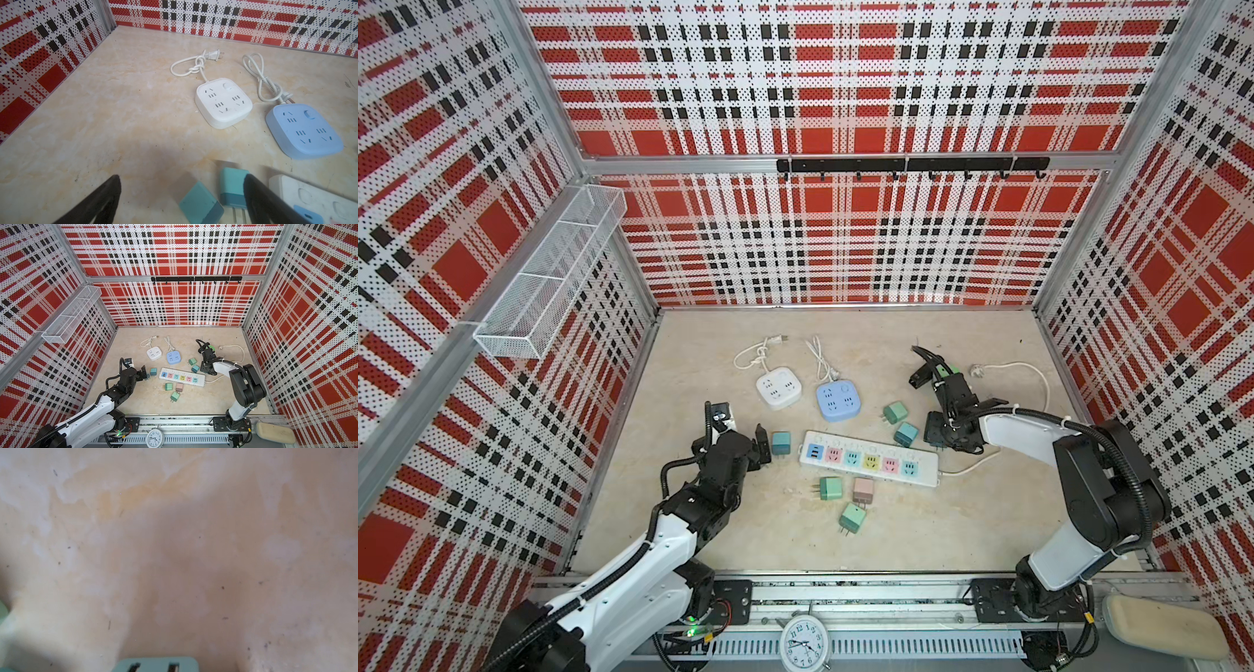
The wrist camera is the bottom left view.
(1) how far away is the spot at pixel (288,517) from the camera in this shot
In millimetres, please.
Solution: 93
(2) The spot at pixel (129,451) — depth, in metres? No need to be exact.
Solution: 0.10
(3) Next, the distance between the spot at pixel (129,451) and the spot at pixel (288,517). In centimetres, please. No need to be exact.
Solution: 8
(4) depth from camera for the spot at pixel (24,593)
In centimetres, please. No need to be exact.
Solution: 10
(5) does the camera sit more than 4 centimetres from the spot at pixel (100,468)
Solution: Yes
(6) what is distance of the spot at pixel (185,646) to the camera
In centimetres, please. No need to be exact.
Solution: 9
